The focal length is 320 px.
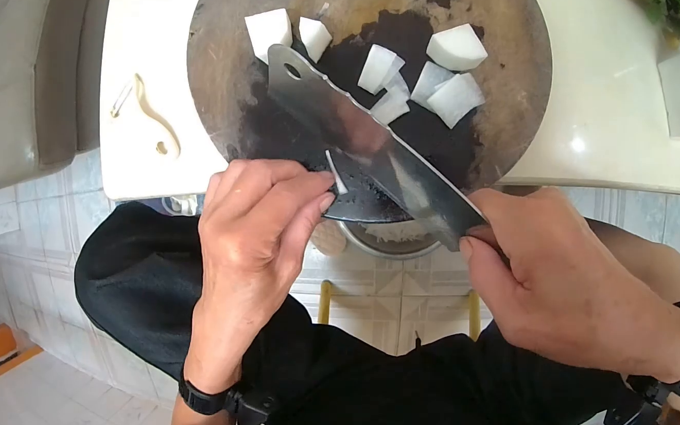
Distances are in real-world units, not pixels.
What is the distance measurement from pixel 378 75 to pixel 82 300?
0.34 meters

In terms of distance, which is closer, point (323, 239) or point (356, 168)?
point (356, 168)

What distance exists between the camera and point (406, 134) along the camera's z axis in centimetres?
22.4

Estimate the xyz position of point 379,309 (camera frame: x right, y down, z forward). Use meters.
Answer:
(0.103, 0.242, 0.774)

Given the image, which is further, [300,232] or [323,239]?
[323,239]

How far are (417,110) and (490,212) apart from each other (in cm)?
11.2

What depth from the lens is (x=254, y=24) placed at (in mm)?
194

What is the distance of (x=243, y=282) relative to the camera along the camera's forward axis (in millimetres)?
177

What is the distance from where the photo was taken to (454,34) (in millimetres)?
173

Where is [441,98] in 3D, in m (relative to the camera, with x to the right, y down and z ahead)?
(0.073, -0.080, 0.207)

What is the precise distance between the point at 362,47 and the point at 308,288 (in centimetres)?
64.2

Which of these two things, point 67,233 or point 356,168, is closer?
point 356,168

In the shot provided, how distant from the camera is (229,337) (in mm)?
199

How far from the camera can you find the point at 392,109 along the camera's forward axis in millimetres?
212

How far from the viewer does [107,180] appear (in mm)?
307

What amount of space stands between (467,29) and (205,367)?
1.011ft

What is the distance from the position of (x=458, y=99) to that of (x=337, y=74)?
0.09 metres

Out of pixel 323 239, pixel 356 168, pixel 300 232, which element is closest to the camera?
pixel 300 232

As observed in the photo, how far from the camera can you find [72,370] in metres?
1.08

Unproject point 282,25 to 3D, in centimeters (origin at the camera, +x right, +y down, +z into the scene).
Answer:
(-3.7, -13.4, 19.5)

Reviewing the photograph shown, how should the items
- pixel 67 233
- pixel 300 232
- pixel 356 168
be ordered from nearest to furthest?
pixel 300 232 < pixel 356 168 < pixel 67 233

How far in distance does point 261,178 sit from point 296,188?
0.073 feet

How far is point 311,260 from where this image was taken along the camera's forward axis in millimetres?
774
